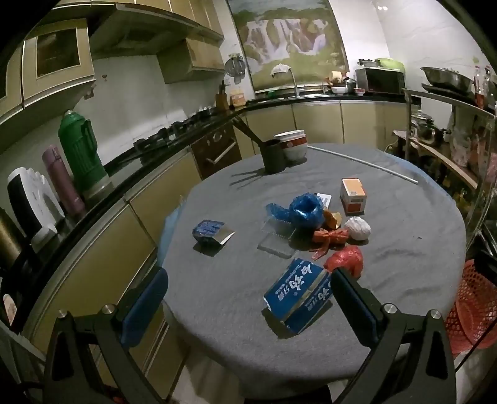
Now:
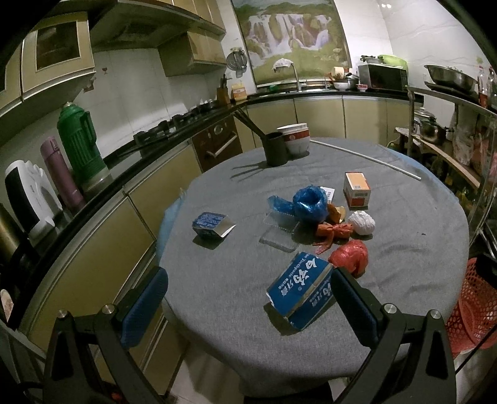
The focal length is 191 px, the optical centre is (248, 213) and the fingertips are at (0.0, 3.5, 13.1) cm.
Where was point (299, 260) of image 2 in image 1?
[295, 266]
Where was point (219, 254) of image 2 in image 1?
[218, 260]
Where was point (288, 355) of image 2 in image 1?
[285, 358]
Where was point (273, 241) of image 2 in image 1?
[271, 247]
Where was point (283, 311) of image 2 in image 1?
[280, 316]
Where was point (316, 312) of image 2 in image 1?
[312, 316]
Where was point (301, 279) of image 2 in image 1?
[297, 284]
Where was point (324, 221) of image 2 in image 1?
[321, 228]
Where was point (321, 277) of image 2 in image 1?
[316, 283]
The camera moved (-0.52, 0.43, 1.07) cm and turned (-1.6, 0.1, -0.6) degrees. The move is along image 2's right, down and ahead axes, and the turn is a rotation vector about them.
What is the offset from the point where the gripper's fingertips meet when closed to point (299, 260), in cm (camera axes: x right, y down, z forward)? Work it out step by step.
In image 1: (295, 266)
Lens distortion: small
Corrected for the turn = (295, 266) rotated by (1.6, -0.1, 0.6) degrees = (294, 261)
Parallax in x = 294 - 299 = -5 px, too small to triangulate
Depth by eye ≈ 24.7 cm
Right of the camera ≈ 6.9 cm
Down from the camera ≈ 6.4 cm
From the fingertips = (right, down, depth) - fingertips = (6.9, 6.4, 24.7) - (0.0, 3.5, 13.1) = (6.9, 2.9, 11.6) cm
Would the fingertips close on that exact spot? no
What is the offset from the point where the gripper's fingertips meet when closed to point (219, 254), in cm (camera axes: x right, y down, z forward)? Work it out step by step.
In image 1: (218, 260)
Lens distortion: small
Corrected for the turn = (218, 260) rotated by (1.6, -0.1, 0.6) degrees = (217, 254)
Parallax in x = 217 - 219 = -2 px, too small to triangulate
Depth by eye ≈ 37.0 cm
Right of the camera ≈ -5.7 cm
Down from the camera ≈ 8.2 cm
From the fingertips = (right, down, depth) - fingertips = (-5.7, 8.2, 37.0) - (0.0, 3.5, 13.1) = (-5.7, 4.7, 23.9) cm
Would the fingertips close on that exact spot? no
